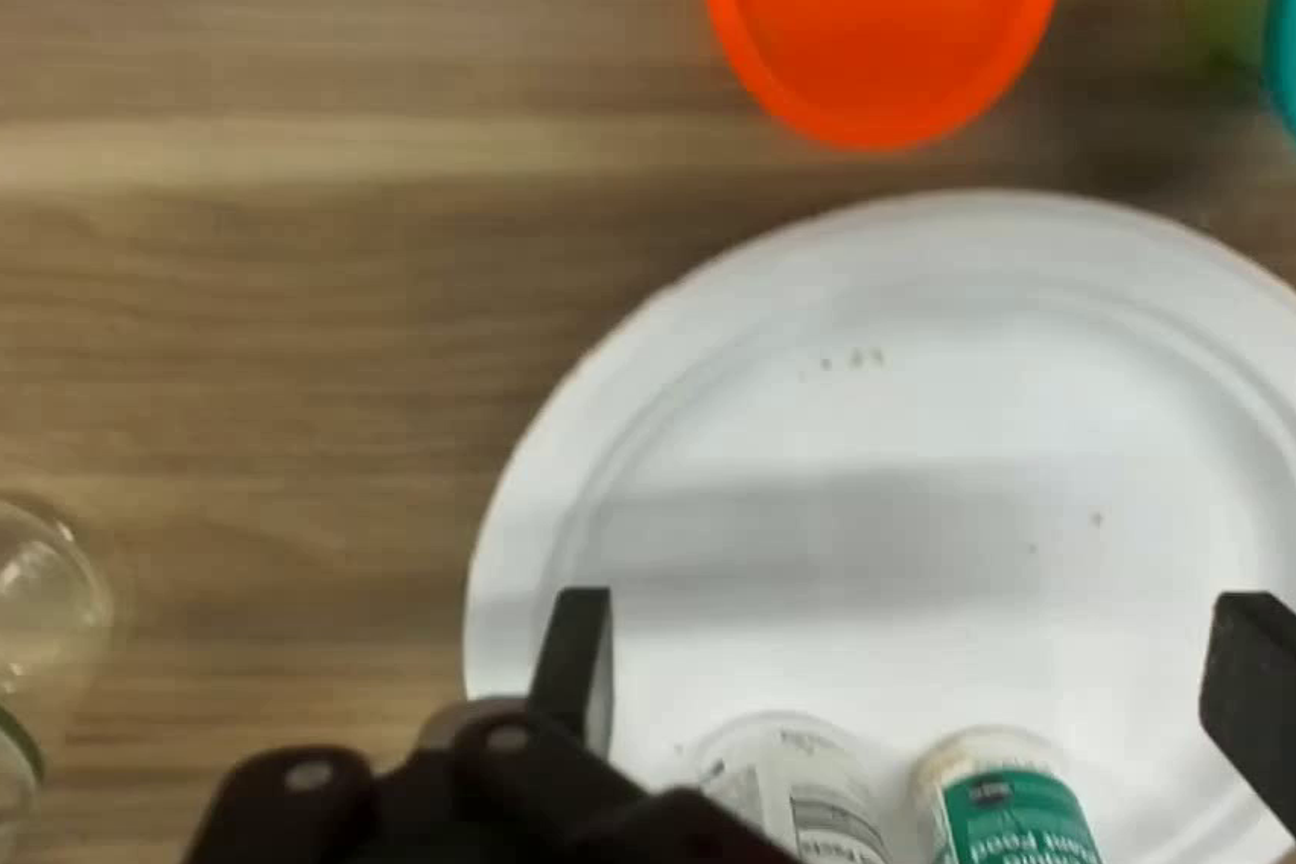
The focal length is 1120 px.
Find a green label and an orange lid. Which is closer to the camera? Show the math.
Green label: pixel (1012, 816), depth ≈ 26.3 cm
Orange lid: pixel (876, 14), depth ≈ 16.1 cm
Compare the depths: 16.1 < 26.3
Answer: orange lid
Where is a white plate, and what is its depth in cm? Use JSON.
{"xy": [978, 425], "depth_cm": 25.1}
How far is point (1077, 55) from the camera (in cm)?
21.6
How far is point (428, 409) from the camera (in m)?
0.249
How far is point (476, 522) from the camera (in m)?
0.263
